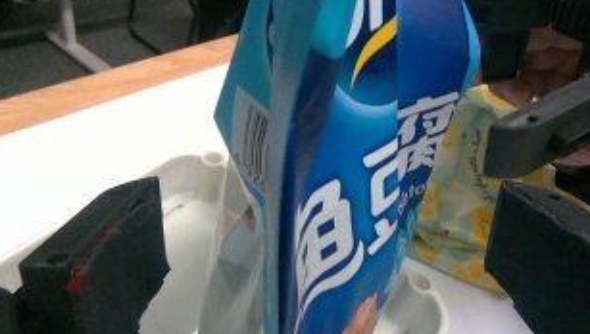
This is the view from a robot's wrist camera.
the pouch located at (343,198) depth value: 4.6 in
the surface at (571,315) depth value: 2.9 in
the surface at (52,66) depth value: 62.5 in
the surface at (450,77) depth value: 6.1 in
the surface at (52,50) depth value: 66.0 in
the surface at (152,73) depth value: 19.4 in
